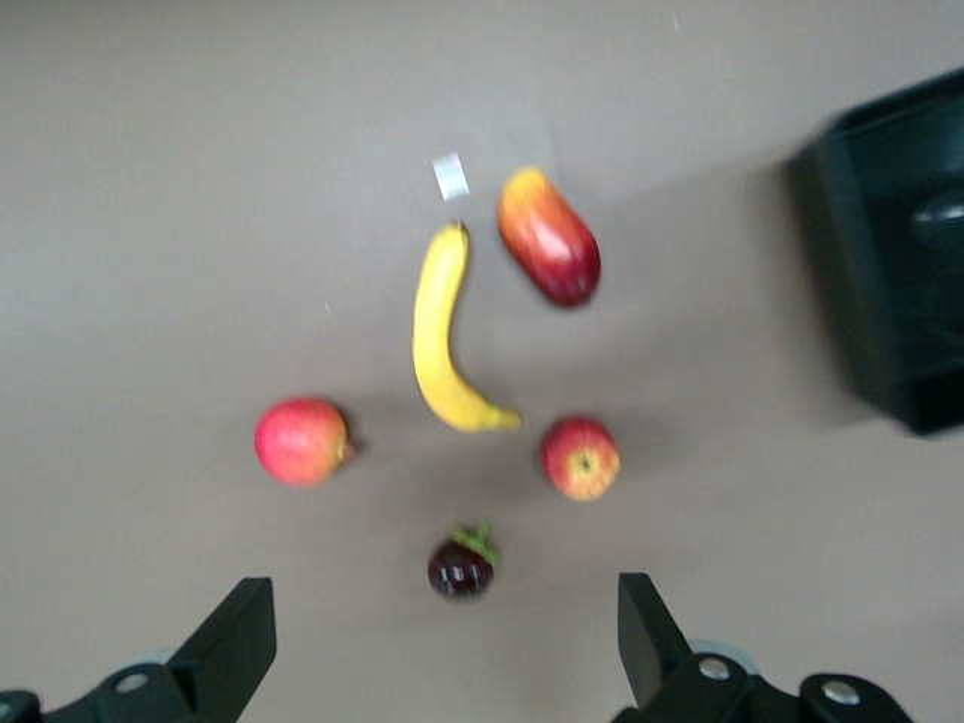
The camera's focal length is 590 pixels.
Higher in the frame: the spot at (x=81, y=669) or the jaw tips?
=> In the frame, the jaw tips appear higher than the spot at (x=81, y=669).
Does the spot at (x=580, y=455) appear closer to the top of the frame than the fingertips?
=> Yes.
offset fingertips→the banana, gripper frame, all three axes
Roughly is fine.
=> Looks like 2 centimeters to the left, 1 centimeter up and 35 centimeters forward.
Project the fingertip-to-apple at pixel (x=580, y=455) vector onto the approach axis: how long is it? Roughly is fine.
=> Approx. 33 centimeters.
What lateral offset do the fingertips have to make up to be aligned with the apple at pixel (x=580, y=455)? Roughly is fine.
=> Probably 9 centimeters to the right.
